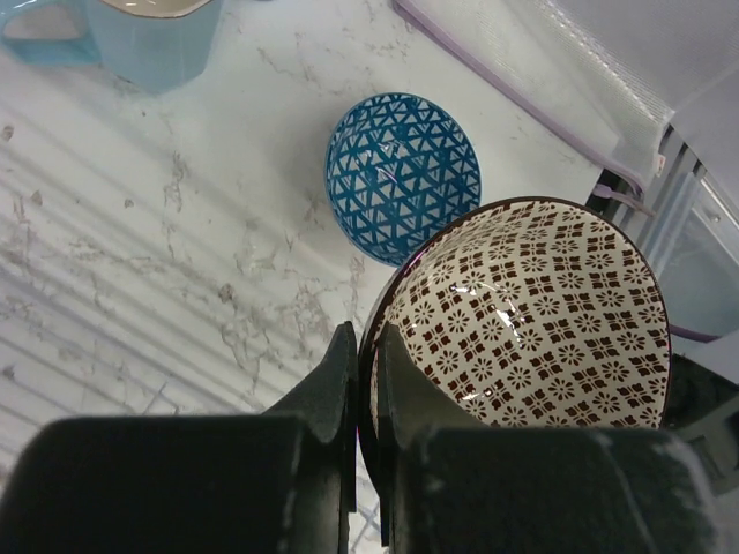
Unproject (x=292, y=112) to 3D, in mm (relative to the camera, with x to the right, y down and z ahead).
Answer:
(-61, -121, 328)

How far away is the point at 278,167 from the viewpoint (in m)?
0.323

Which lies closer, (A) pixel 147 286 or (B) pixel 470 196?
(A) pixel 147 286

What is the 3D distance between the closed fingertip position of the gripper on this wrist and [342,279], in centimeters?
19.4

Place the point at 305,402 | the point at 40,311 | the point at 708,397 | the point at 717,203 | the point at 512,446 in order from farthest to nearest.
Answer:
1. the point at 717,203
2. the point at 708,397
3. the point at 40,311
4. the point at 305,402
5. the point at 512,446

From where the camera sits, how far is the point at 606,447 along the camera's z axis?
0.108 ft

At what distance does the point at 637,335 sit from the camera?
165mm

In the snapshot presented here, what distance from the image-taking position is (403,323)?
17.5cm

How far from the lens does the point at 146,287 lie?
0.287 m

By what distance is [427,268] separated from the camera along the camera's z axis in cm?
16.9

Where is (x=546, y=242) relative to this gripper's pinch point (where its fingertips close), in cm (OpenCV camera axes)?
(6.3, -3.2, 1.3)

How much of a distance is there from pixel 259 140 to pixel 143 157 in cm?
7.6

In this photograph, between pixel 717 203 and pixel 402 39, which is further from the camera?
pixel 717 203

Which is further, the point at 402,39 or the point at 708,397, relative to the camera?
the point at 402,39

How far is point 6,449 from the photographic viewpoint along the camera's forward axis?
0.840 ft

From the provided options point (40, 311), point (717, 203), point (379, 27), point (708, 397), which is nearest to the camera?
point (40, 311)

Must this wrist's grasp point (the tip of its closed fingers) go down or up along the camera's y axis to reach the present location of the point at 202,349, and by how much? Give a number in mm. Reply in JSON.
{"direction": "down", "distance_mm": 28}

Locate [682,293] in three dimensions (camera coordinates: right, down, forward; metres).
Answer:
(0.344, 0.017, 0.503)

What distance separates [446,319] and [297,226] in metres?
0.177

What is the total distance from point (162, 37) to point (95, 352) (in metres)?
0.186

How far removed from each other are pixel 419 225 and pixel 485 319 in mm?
168

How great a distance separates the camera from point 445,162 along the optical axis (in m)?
0.337

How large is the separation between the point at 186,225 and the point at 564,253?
0.775 feet

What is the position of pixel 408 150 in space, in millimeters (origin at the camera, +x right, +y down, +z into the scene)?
(24, -98, 344)

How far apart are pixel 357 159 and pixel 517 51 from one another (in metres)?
0.207

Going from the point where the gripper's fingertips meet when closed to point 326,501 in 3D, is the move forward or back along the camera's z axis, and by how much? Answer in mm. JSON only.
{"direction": "back", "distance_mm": 94}

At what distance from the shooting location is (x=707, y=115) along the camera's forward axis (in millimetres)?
472
